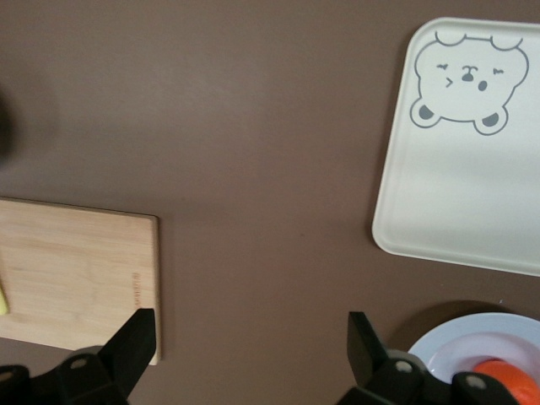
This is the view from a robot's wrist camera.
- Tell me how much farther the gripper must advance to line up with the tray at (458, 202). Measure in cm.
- 22.7 centimeters
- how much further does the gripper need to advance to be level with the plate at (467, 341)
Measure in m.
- 0.247 meters
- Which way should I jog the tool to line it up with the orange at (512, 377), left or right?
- Right
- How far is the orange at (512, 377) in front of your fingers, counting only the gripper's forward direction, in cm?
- 22.2 centimeters
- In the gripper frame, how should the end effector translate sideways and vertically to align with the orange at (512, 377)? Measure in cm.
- Right: 30.5 centimeters; down: 16.9 centimeters
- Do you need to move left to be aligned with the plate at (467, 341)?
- No
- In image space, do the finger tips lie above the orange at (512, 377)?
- Yes
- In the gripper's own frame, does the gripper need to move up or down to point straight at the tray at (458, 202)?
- Up
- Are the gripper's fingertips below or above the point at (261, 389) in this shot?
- Above
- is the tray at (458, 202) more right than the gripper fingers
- Yes
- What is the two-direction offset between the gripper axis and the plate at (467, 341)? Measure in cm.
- Right: 26.4 centimeters; down: 13.6 centimeters
